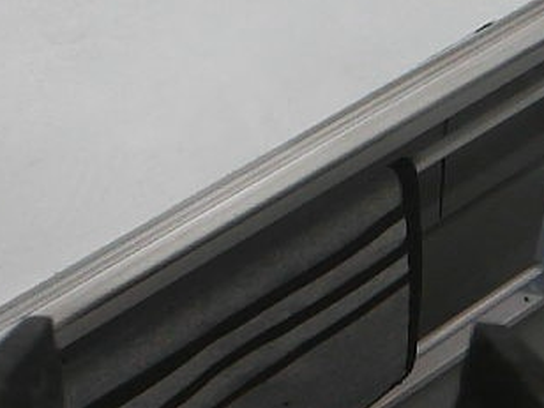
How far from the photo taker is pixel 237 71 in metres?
0.33

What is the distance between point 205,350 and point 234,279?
0.164 feet

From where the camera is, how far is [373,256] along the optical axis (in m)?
0.51

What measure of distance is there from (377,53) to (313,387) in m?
0.30

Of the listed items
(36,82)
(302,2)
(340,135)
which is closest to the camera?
(36,82)

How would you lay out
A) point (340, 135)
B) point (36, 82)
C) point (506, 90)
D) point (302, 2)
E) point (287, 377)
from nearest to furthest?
1. point (36, 82)
2. point (302, 2)
3. point (340, 135)
4. point (506, 90)
5. point (287, 377)

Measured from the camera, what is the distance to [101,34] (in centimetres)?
30.7

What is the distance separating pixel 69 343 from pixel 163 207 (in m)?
0.12

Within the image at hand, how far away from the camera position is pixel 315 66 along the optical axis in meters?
0.35

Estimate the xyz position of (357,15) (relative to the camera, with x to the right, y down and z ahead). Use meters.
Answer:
(0.035, -0.076, 0.346)

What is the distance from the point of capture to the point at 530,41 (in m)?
0.38

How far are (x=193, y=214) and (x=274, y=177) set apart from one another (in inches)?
1.42

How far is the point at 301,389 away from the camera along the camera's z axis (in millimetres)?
583

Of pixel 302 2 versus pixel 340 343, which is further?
pixel 340 343

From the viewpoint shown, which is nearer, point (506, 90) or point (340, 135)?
point (340, 135)

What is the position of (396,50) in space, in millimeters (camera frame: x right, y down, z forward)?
(52, -64, 358)

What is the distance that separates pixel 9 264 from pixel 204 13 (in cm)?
11.7

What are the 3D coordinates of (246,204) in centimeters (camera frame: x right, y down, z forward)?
(-1.0, 0.0, 35.0)

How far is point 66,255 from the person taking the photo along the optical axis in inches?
12.95

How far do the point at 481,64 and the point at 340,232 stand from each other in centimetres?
13.4

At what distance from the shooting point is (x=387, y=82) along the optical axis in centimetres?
36.1

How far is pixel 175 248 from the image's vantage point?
343mm

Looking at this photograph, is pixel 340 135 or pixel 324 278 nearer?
pixel 340 135
